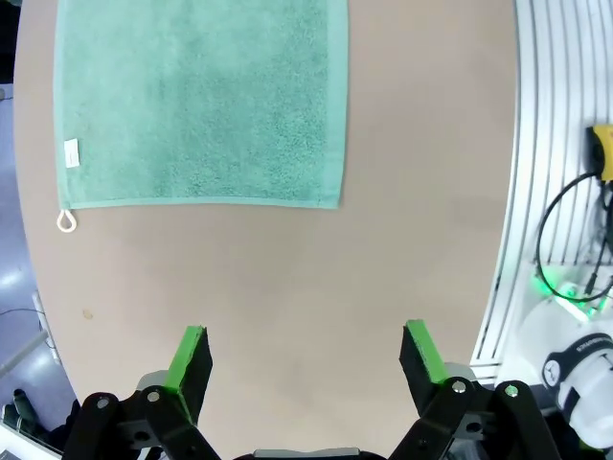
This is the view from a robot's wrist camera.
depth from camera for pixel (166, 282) 0.371m
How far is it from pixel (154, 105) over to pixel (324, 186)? 0.189m
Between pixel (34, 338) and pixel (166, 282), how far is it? 1.833m
